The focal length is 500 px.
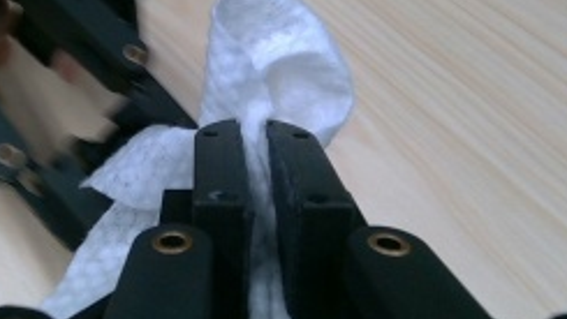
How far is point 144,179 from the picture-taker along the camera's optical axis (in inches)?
3.97

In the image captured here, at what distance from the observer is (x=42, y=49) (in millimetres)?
156

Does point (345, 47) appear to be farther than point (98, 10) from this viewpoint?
Yes

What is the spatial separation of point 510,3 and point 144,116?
21.8 cm

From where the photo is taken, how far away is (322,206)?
76 mm

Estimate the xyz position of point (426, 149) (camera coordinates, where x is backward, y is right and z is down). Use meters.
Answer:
(-0.215, 0.056, -0.005)

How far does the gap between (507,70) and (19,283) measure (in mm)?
224

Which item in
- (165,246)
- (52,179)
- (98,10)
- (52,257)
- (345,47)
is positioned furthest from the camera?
(345,47)

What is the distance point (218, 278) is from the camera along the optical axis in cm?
7.5

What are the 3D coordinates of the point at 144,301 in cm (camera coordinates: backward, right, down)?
(-5.7, -1.6, 1.6)

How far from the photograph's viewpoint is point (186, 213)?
0.083 m

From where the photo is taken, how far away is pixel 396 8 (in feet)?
0.856

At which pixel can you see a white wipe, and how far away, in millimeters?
(278, 65), 146 millimeters

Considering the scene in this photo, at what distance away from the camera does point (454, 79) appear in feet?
0.782

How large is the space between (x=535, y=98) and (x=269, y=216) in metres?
0.186

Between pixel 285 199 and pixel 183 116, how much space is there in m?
0.062

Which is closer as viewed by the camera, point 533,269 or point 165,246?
point 165,246

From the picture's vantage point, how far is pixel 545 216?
0.206 m
